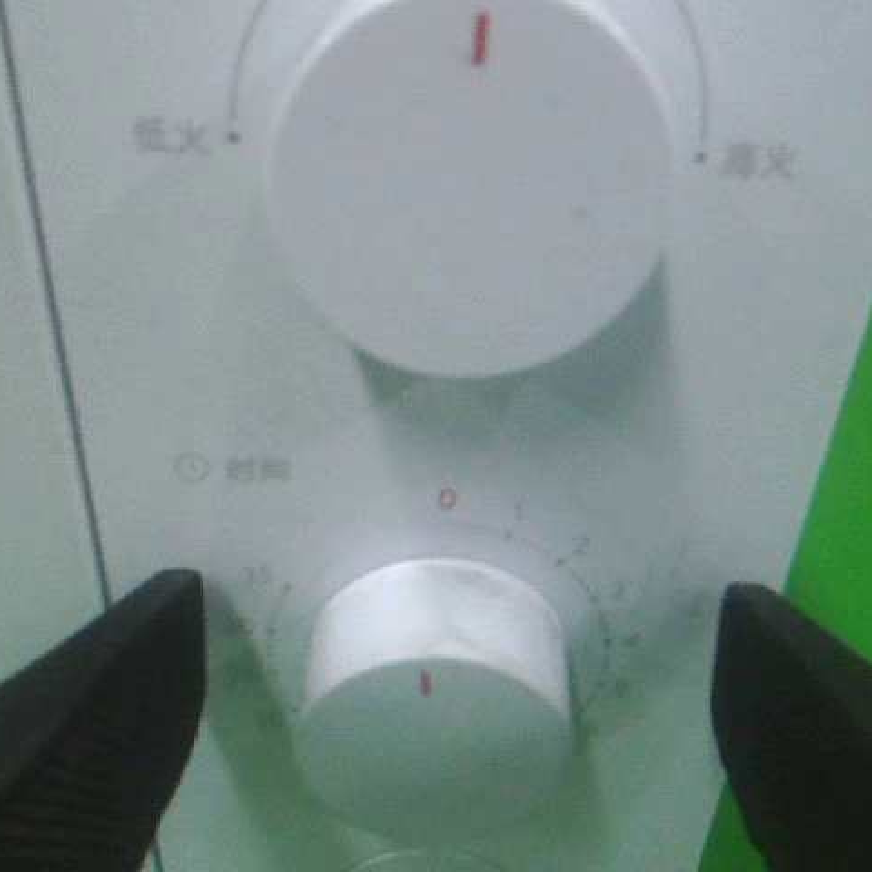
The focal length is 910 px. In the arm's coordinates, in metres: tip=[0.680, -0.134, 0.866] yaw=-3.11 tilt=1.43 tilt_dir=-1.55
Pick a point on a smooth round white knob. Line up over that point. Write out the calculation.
Smooth round white knob: pixel (436, 716)
Where the gripper would land: (472, 640)
Error right in the image ≈ -0.004 m
Error up in the image ≈ -0.009 m
Image right, in the arm's axes = (cos(yaw), sin(yaw)) = (cos(-3.11), sin(-3.11)) = (-1.000, -0.032)
Image up, in the arm's axes = (-sin(yaw), cos(yaw)) = (0.032, -1.000)
Move = error right * image right + error up * image up = -0.004 * (-1.000, -0.032) + (-0.009) * (0.032, -1.000) = (0.004, 0.009) m
Target = tip + move = (0.680, -0.134) + (0.004, 0.009) = (0.684, -0.125) m
Length of the move = sqrt(0.004^2 + 0.009^2) = 0.010 m
Lined up before the move (within 0.02 m)? 0.010 < 0.02, so yes
